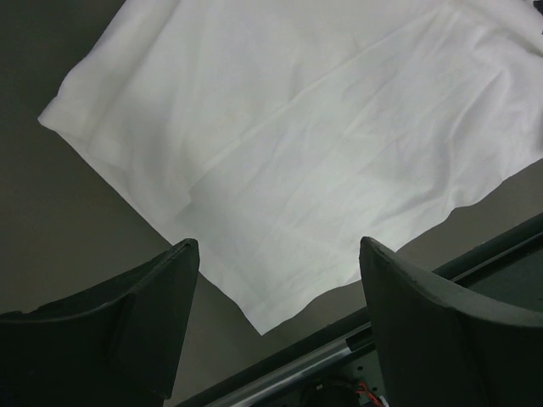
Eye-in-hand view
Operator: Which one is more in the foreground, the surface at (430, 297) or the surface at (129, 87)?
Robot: the surface at (430, 297)
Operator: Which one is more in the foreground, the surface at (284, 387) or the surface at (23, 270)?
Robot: the surface at (23, 270)
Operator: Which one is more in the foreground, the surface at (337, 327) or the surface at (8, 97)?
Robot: the surface at (8, 97)
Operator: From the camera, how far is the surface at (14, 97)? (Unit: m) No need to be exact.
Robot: ~0.25 m
